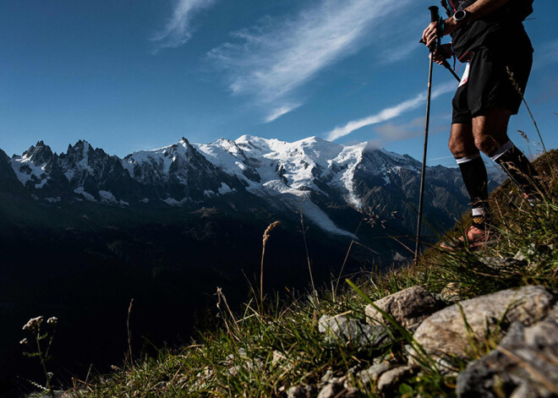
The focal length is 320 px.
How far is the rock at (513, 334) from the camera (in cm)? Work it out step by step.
Edge pixels: (521, 322), (505, 348)
True size ≈ 12.0 cm
Size in the image = √((521 - 505)² + (348 - 322)²) = 31 px
Distance from the camera = focal length · true size / size in the image = 320 · 12.0 / 31 = 123.9 cm
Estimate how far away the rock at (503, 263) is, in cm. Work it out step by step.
Edge pixels: (480, 262), (526, 262)
True size ≈ 34.1 cm
Size in the image = 526 - 480 = 46 px
Distance from the camera = focal length · true size / size in the image = 320 · 34.1 / 46 = 237.2 cm
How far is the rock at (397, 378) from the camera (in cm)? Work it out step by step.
Edge pixels: (411, 366), (382, 396)
True size ≈ 23.0 cm
Size in the image = √((411 - 382)² + (396 - 366)²) = 42 px
Distance from the camera = focal length · true size / size in the image = 320 · 23.0 / 42 = 175.2 cm
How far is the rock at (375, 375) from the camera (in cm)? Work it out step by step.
Edge pixels: (360, 381), (391, 364)
True size ≈ 21.4 cm
Size in the image = √((391 - 360)² + (381 - 364)²) = 35 px
Distance from the camera = focal length · true size / size in the image = 320 · 21.4 / 35 = 195.7 cm
